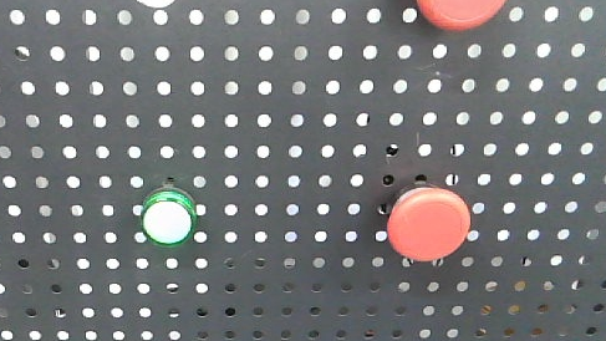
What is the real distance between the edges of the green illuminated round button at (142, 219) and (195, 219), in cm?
2.6
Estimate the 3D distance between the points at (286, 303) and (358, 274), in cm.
4.2
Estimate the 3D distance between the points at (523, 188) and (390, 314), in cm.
9.6
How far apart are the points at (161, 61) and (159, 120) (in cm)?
2.7
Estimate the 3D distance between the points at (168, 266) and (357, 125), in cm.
12.3
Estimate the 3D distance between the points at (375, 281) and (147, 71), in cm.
16.3
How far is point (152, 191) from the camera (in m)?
0.309
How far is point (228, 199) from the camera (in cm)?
31.2
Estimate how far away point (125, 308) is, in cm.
34.0
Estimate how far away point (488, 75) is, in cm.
28.6
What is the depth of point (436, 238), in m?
0.297
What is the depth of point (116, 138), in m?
0.297
